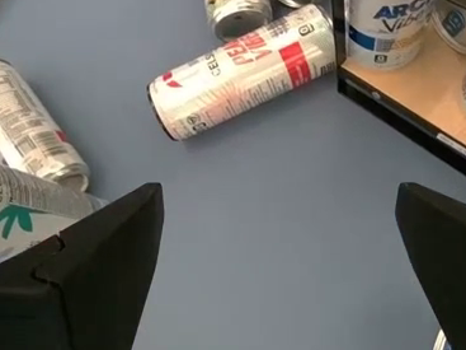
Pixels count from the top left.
Operator: Work out how the tool tip must move in its own frame to touch the silver can at (x=236, y=3).
Robot: Left 1.6 cm / up 3.6 cm / forward 26.2 cm
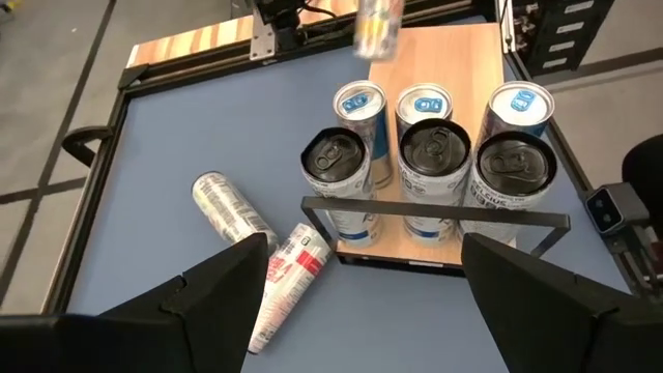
Operator: Work out how the tool tip must move in its own frame to touch the red-and-white can at (x=297, y=260).
Robot: Left 5.5 cm / down 16.1 cm / forward 24.9 cm
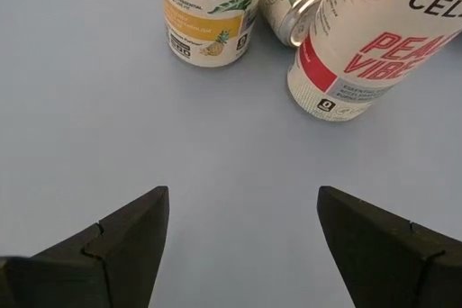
Operator: Work out how the tool tip must move in its own frame to touch the silver can at (x=291, y=0).
Robot: Right 3.2 cm / up 7.9 cm / forward 8.9 cm
